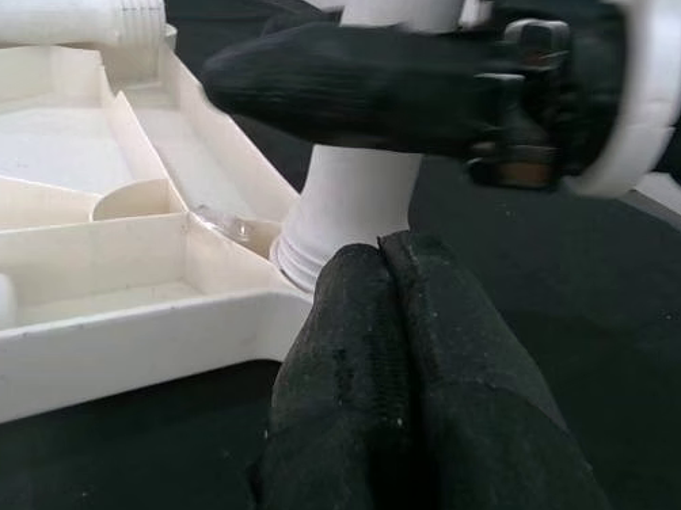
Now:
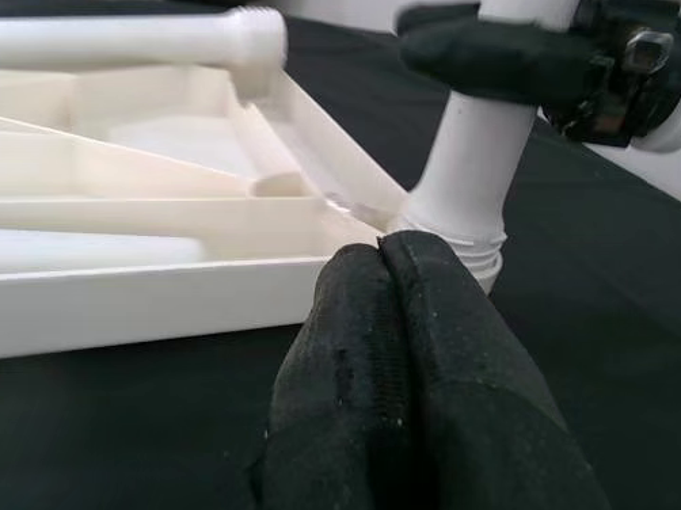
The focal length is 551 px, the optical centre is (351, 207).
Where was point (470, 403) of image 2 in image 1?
on the gripper
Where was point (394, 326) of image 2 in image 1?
on the gripper
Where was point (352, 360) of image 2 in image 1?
on the gripper
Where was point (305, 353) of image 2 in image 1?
on the gripper
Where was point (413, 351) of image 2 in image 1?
on the gripper
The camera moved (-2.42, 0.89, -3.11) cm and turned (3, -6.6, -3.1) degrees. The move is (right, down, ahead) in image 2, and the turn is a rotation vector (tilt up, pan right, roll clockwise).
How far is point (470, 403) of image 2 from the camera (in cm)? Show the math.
Match in image 1: it moves with the camera, so can't triangulate
Depth by eye: about 5.9 cm
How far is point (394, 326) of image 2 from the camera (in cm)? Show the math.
Match in image 1: it moves with the camera, so can't triangulate
Depth by eye: about 7.0 cm
